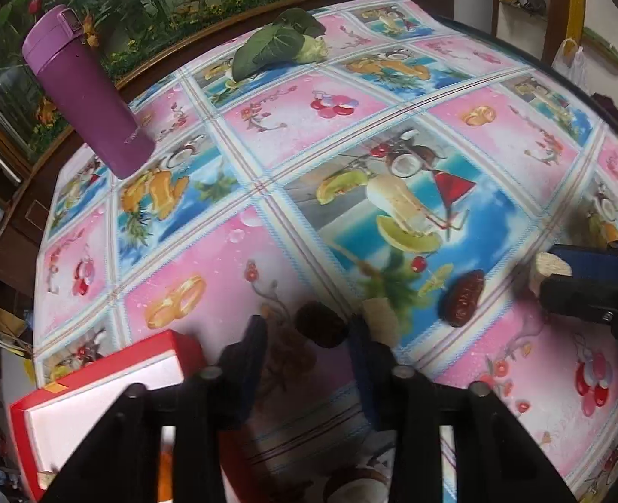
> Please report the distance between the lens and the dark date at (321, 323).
Around 126 mm.
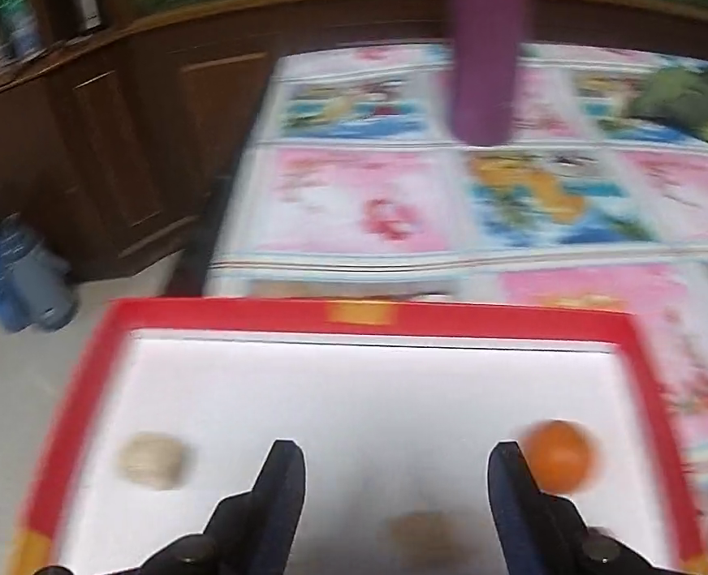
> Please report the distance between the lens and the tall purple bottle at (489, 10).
Around 317 mm.
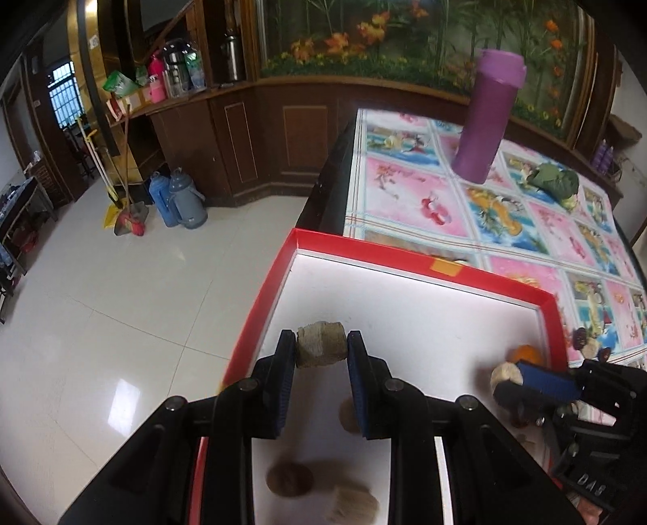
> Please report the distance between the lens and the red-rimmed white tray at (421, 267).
Around 187 mm.
